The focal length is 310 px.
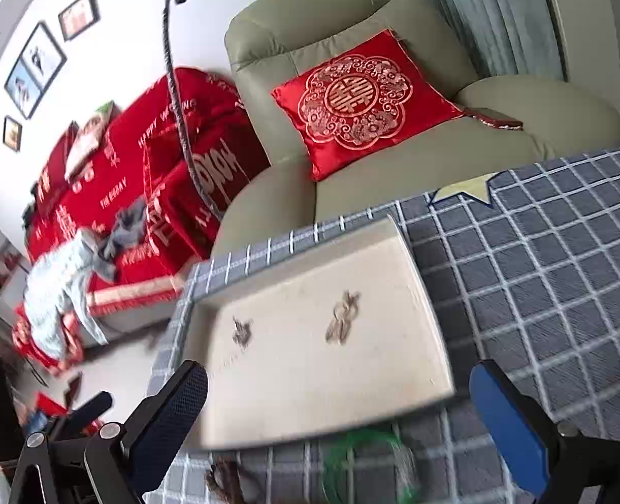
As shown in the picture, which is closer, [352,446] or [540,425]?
[540,425]

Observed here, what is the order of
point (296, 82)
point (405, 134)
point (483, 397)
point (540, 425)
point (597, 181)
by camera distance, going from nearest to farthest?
1. point (540, 425)
2. point (483, 397)
3. point (597, 181)
4. point (405, 134)
5. point (296, 82)

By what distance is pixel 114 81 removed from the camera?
4.510 feet

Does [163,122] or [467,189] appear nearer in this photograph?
[467,189]

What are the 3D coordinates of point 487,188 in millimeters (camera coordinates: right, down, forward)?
(214, -82, 332)

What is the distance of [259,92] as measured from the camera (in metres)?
0.957

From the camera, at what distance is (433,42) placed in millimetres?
781

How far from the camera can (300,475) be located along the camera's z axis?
21.3 cm

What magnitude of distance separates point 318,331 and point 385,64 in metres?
0.750

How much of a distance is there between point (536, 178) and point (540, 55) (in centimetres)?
65.1

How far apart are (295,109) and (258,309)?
66.0 cm

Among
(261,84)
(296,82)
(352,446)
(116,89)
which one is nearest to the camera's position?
(352,446)

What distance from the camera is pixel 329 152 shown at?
0.758 metres

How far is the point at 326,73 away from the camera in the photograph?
786mm

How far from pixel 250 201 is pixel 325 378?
561mm

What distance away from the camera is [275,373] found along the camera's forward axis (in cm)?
29.8

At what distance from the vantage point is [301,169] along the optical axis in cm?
86.5

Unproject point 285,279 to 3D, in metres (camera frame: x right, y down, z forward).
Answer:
(-0.030, 0.034, 0.387)

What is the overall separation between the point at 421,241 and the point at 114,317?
4.861ft

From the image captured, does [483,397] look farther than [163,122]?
No

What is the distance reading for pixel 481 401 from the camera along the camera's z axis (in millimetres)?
85

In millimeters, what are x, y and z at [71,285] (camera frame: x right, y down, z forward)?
(-1276, 145, 1296)

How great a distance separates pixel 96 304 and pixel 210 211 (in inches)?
34.15
